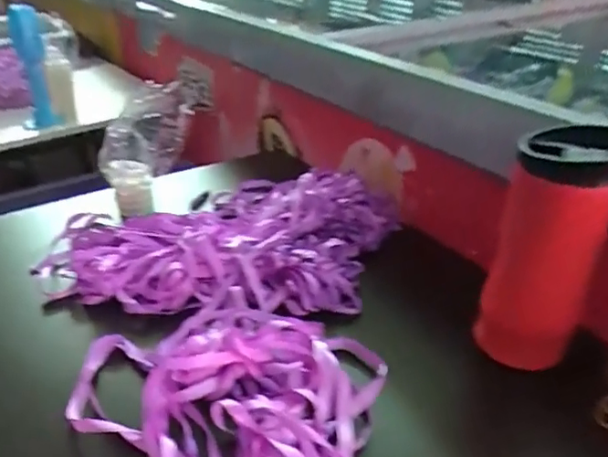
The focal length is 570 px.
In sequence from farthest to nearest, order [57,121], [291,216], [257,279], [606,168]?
[57,121] > [291,216] > [257,279] > [606,168]

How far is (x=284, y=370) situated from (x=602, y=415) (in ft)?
0.812

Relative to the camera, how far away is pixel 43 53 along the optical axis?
126.9cm

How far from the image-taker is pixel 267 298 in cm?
56.2

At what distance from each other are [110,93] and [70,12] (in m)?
0.345

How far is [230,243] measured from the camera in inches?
23.94

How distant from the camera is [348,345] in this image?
502mm

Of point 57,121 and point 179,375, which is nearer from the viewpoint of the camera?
point 179,375

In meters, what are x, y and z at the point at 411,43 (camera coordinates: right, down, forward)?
(0.189, -0.329, 1.068)

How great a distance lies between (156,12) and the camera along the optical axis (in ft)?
5.228

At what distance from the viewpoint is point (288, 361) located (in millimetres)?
464

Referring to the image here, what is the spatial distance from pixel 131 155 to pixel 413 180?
14.23 inches

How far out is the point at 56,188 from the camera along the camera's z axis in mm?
1277

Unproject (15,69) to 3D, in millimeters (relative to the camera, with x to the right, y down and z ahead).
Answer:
(-691, -380, 1332)

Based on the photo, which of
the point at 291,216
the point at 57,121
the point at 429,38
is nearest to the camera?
the point at 291,216

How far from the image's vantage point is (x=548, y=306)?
48.0cm

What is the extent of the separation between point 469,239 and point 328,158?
0.363m

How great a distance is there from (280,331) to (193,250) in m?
0.162

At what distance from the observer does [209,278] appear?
578 millimetres

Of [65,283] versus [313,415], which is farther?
[65,283]

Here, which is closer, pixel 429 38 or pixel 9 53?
pixel 429 38

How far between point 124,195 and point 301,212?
0.823 ft

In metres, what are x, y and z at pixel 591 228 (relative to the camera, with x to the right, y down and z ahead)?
(0.210, 0.001, 0.441)
